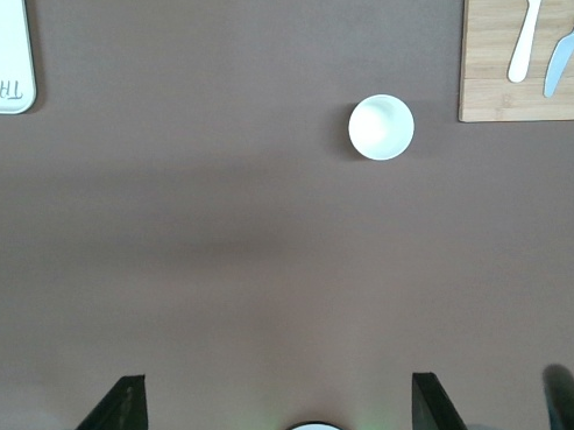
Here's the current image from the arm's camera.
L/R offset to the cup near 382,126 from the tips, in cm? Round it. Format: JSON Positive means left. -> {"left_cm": -11}
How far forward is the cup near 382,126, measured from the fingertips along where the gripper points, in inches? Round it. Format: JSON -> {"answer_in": 16}
